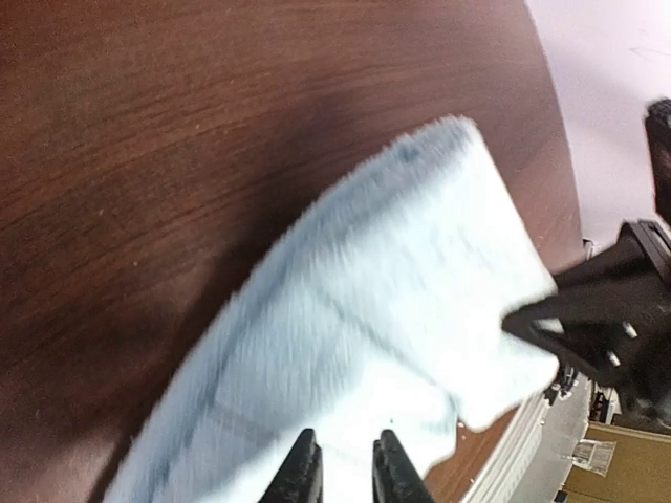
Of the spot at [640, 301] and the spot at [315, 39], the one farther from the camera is the spot at [315, 39].
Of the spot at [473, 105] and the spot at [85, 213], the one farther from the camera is the spot at [473, 105].
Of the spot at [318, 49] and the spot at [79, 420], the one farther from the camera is the spot at [318, 49].
